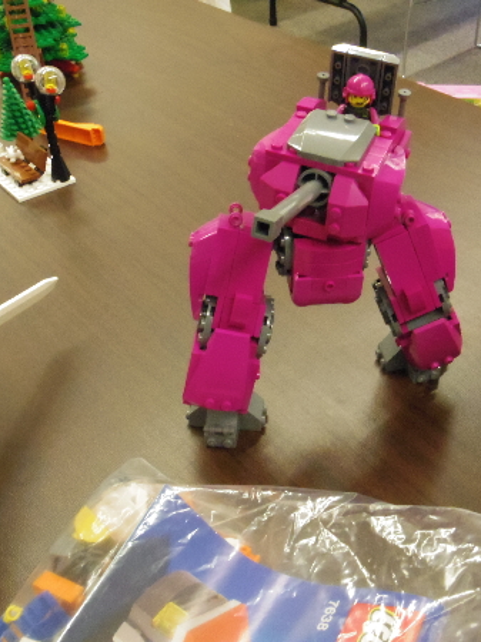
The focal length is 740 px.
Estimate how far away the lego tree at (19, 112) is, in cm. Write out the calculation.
Edge pixels: (8, 77), (8, 141)
Actual span ≈ 5.4 cm
Span in the image = 141 - 77 = 64 px
Distance from the camera = focal length · actual span / span in the image = 740 · 5.4 / 64 = 62.4 cm
